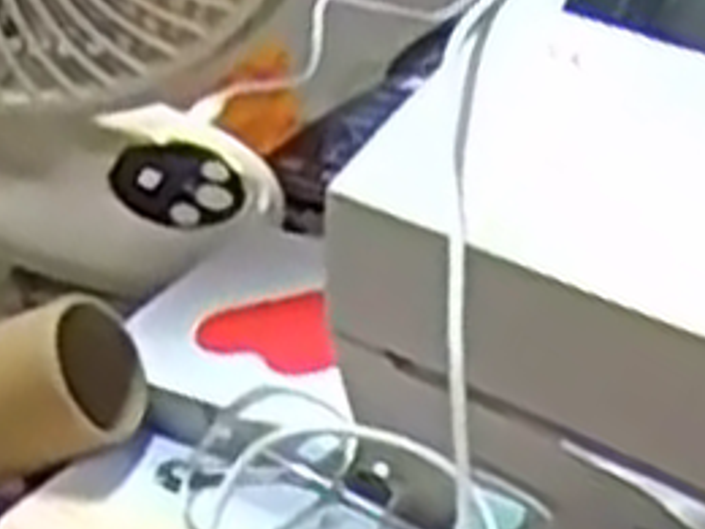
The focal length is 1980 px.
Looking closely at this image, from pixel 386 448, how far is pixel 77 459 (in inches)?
3.69

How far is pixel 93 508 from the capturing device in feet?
1.861

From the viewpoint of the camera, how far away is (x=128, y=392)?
584 mm

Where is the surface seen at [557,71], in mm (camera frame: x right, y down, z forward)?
(54, -51, 525)

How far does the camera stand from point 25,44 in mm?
649

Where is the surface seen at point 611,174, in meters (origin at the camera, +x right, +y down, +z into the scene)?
(0.064, -0.022, 0.490)

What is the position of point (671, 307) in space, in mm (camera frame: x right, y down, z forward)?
(73, 10, 454)

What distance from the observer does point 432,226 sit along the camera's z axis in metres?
0.488

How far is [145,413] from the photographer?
1.925ft

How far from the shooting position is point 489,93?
523 millimetres

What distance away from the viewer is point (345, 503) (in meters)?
0.536

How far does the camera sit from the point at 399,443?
53.9cm

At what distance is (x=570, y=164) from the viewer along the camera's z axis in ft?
1.627
